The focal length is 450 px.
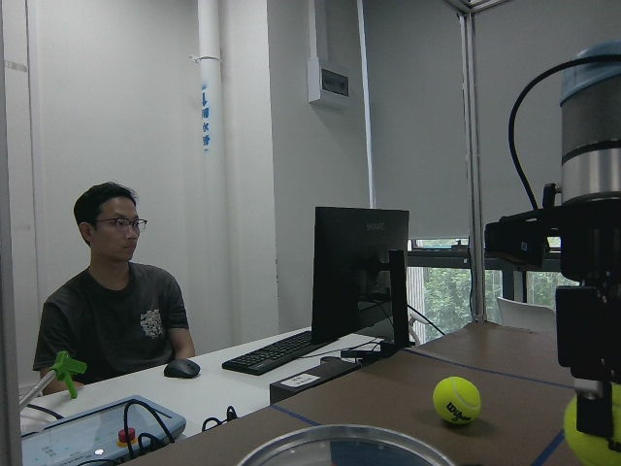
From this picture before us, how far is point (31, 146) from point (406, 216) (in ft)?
6.275

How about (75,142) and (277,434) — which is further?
(75,142)

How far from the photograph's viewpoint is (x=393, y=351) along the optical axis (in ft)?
4.133

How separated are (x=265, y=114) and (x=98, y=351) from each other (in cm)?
154.9

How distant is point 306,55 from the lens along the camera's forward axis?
270.9cm

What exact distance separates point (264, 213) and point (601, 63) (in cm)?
223.0

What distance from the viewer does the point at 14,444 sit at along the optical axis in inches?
18.72

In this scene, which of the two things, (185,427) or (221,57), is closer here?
(185,427)

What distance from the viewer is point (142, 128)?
2638mm

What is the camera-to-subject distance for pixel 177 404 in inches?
40.92

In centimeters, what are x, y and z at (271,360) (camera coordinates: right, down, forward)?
(-11.4, 36.6, 131.3)

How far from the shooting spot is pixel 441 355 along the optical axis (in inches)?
39.69

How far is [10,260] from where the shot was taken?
1.547ft

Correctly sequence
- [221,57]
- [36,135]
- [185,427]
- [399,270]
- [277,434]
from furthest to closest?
[221,57], [36,135], [399,270], [185,427], [277,434]

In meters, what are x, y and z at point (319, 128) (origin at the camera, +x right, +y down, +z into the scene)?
(0.057, -0.654, 2.771)

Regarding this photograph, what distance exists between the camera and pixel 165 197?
2732 mm

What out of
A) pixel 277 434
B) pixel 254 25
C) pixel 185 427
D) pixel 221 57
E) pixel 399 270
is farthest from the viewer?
pixel 221 57

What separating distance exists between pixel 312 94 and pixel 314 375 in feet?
6.691

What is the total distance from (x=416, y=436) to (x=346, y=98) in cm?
253.2

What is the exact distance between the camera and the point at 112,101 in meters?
2.518

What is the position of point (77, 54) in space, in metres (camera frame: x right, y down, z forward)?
(-1.243, -0.959, 2.391)

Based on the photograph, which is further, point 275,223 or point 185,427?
point 275,223

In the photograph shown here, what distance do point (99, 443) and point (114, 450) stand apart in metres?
0.054
